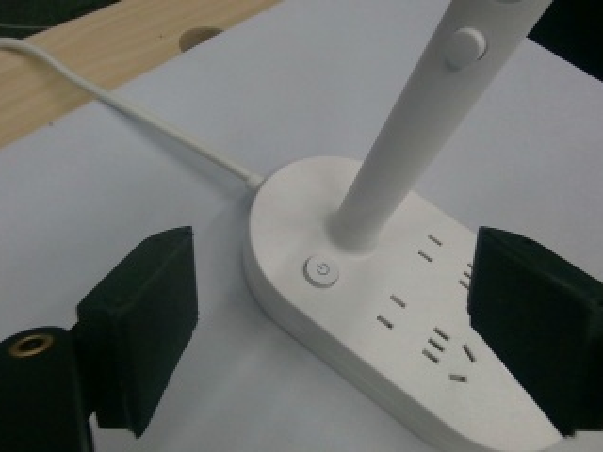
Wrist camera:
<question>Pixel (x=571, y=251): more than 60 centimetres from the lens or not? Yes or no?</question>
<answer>no</answer>
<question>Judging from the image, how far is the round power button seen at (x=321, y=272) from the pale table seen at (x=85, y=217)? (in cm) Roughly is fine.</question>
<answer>12</answer>
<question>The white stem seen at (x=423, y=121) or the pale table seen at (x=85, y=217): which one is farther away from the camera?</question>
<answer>pale table</answer>
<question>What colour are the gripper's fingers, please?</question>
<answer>Very dark, almost black</answer>
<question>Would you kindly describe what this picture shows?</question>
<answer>A dark gripper is positioned over a device with power outlets, a button, an upright post and a cord, resting on a flat surface.</answer>
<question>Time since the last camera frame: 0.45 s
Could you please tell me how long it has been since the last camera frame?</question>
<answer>0.45 s</answer>
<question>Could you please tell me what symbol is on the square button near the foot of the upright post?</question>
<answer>The button is actually round, and it has a power symbol on it.</answer>
